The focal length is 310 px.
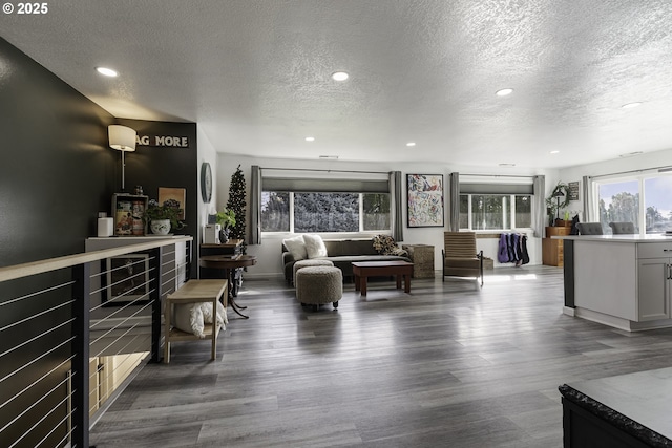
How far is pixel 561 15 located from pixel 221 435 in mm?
3249

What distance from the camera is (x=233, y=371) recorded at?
2416mm

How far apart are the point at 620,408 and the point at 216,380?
7.78 ft

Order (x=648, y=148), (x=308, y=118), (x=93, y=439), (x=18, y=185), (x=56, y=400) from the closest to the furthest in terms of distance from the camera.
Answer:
(x=93, y=439), (x=18, y=185), (x=56, y=400), (x=308, y=118), (x=648, y=148)

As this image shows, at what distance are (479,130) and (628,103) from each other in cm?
164

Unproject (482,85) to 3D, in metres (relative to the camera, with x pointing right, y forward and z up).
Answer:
(1.44, 3.09, 1.37)

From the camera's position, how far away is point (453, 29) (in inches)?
85.1

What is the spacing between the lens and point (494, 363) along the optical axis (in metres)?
2.52

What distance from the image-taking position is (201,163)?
4555 millimetres

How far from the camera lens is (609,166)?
7117mm

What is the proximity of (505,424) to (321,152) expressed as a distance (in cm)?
515

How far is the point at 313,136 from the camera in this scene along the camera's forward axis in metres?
4.97

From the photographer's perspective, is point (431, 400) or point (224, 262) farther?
point (224, 262)

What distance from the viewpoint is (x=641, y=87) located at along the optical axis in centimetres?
317

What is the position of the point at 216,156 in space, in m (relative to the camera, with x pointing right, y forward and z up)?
(-2.35, 6.18, 1.33)

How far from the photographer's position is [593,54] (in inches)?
98.7

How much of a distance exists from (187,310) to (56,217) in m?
1.55

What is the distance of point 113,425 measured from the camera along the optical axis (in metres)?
1.76

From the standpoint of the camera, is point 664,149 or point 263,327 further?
point 664,149

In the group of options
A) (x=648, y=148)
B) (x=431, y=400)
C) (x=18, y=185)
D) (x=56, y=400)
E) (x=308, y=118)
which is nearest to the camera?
(x=431, y=400)

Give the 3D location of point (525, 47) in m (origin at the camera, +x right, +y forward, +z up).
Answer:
(1.44, 2.39, 1.34)

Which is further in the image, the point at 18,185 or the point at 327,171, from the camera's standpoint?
the point at 327,171

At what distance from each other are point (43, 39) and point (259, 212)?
4.31 m
